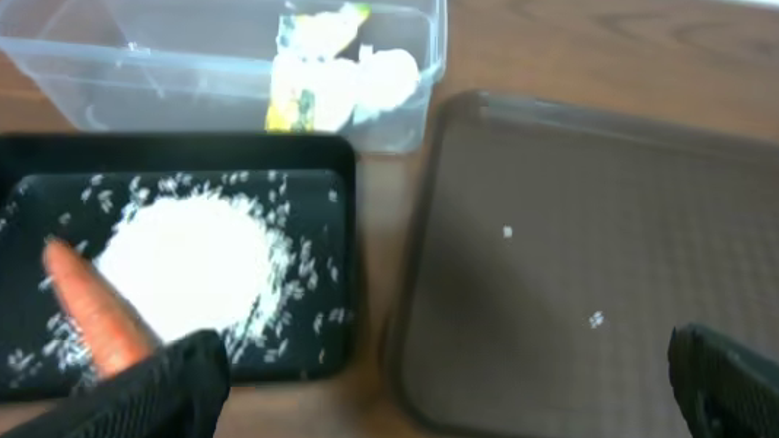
Query: Tell me whether the dark brown serving tray at (611, 227) is left or right of the end effector.
a. left b. right
Result: b
Query: Work out how far the gripper fingertips are from the orange carrot-like stick.
a. 55.2 cm b. 111.8 cm c. 226.5 cm d. 27.2 cm
Result: d
Query: The black tray at (35, 168), left of the hand or right of it?
a. left b. right
Result: a
